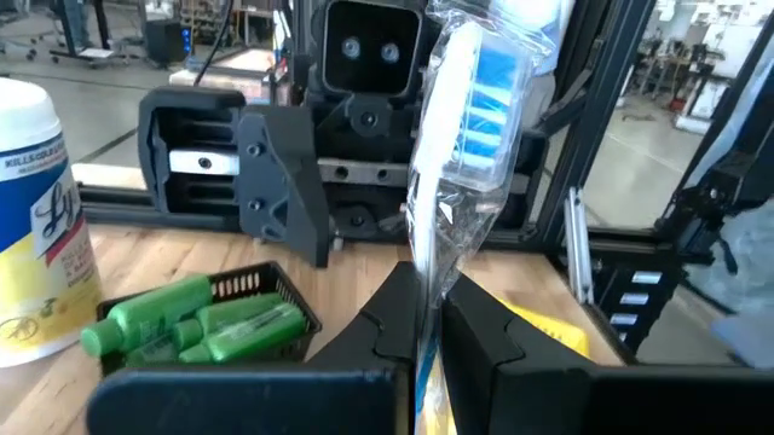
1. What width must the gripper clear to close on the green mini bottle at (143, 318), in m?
0.035 m
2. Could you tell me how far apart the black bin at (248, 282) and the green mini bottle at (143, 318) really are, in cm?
10.8 cm
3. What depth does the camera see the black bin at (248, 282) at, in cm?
39.0 cm
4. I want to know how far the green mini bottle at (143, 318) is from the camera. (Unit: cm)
29.3 cm
